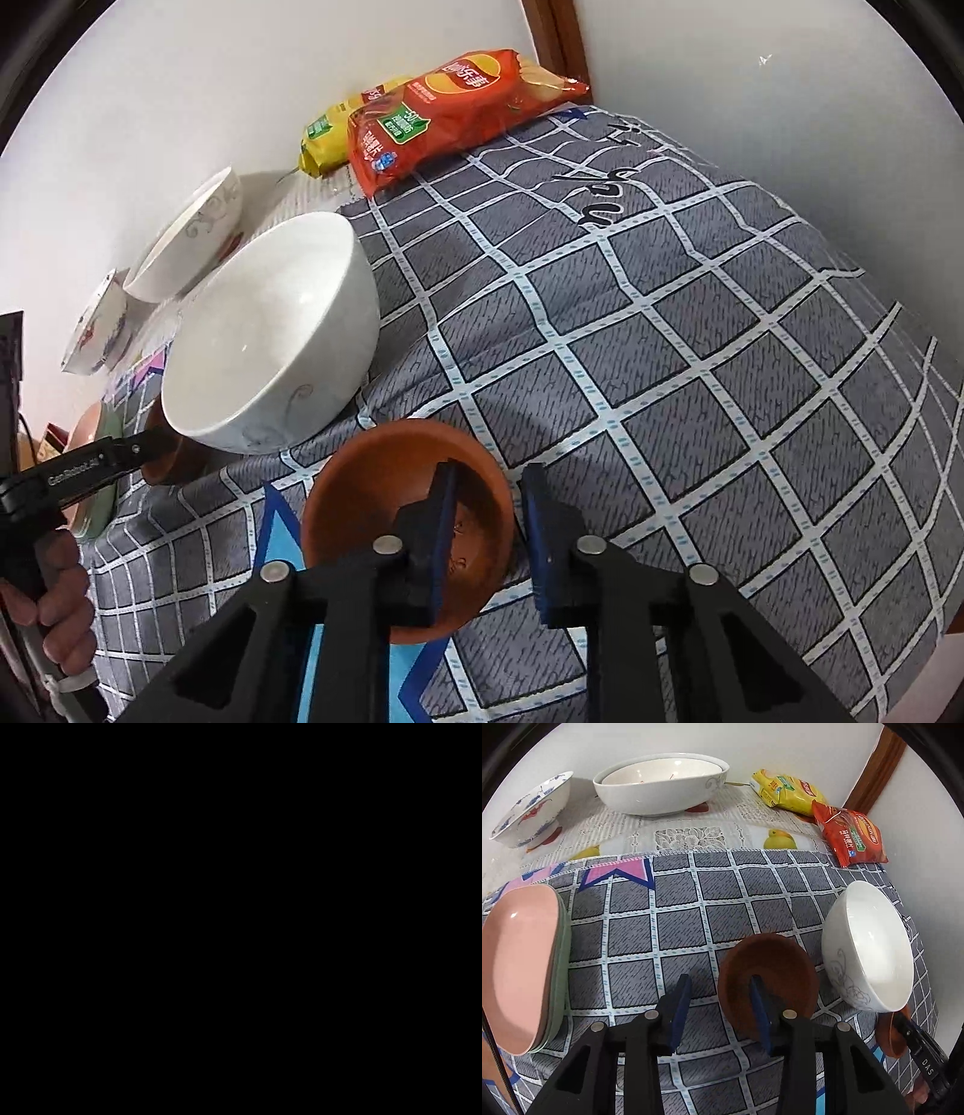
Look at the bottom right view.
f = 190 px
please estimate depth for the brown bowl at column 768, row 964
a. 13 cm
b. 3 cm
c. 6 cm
a.
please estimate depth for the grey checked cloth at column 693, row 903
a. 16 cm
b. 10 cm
a.
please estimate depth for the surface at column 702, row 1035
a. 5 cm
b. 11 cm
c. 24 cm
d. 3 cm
b.
